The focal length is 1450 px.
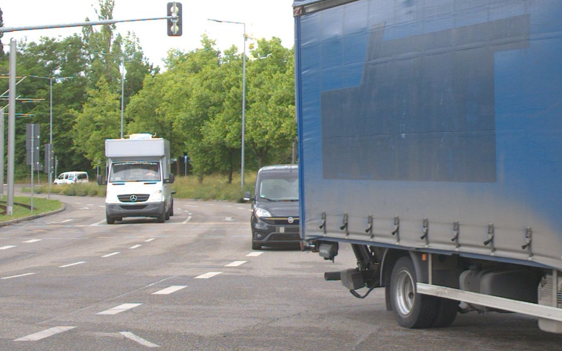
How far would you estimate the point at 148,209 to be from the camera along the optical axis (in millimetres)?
48101

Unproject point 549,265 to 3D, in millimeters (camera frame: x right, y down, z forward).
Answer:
(2263, 751, 12159)

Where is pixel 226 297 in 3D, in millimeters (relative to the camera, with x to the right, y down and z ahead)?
(-746, 1672, 19906)

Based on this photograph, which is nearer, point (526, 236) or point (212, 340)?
point (526, 236)

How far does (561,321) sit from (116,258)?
18419 mm

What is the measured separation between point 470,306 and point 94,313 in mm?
5843

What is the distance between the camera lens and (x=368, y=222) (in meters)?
15.9

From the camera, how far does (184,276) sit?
2433 cm

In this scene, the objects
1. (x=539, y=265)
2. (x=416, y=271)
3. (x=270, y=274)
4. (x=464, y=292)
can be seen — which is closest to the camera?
(x=539, y=265)

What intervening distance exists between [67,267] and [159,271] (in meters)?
2.88

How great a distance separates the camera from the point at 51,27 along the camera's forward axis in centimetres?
4184

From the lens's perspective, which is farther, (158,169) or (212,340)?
(158,169)

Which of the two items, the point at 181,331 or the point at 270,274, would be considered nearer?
the point at 181,331

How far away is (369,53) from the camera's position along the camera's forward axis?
1571cm

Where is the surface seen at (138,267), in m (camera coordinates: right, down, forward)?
(-2.62, 1.67, 26.69)

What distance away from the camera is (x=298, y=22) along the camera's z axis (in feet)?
57.9

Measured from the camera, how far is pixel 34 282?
23.1 m

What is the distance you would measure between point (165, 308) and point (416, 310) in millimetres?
4294

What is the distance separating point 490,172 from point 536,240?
0.99m

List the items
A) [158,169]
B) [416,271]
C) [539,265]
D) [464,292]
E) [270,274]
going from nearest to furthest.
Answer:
[539,265] → [464,292] → [416,271] → [270,274] → [158,169]

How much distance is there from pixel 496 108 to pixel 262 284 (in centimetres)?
1000

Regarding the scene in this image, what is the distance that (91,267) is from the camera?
26.6 meters

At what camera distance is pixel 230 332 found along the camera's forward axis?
15391mm
